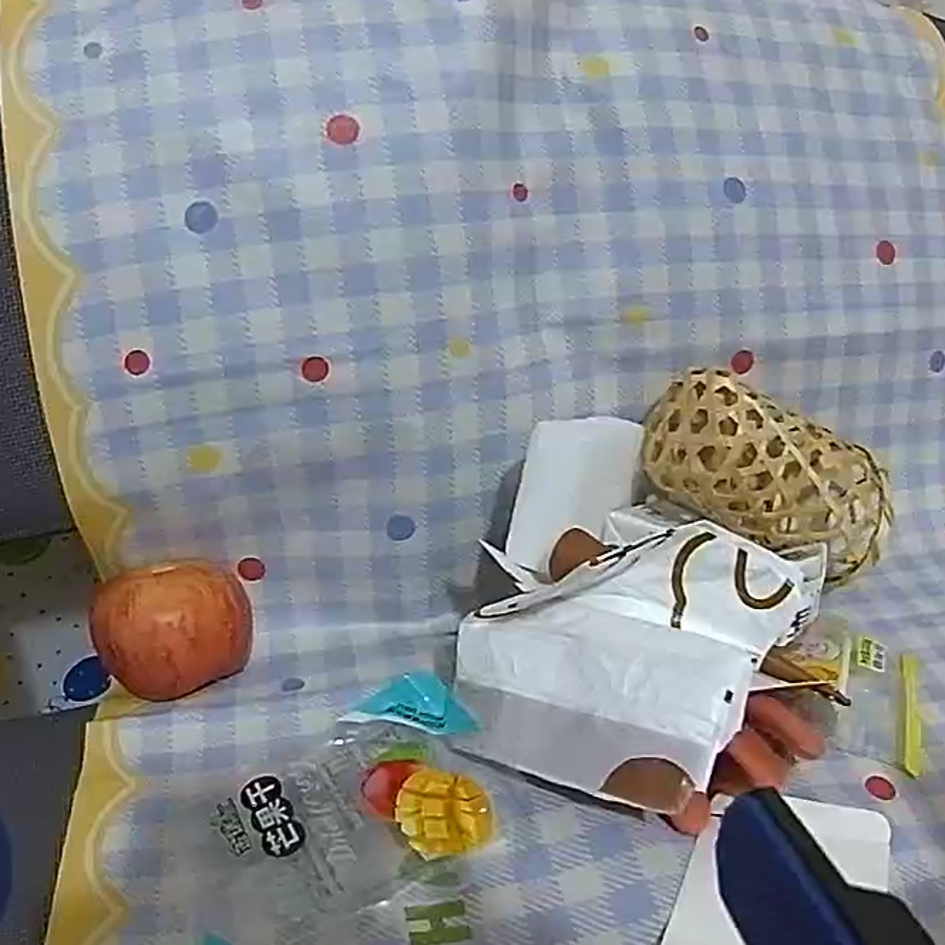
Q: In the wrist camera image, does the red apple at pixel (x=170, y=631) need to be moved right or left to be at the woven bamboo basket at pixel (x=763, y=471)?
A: Right
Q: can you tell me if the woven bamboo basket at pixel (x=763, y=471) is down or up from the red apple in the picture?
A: Up
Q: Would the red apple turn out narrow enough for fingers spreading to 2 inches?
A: No
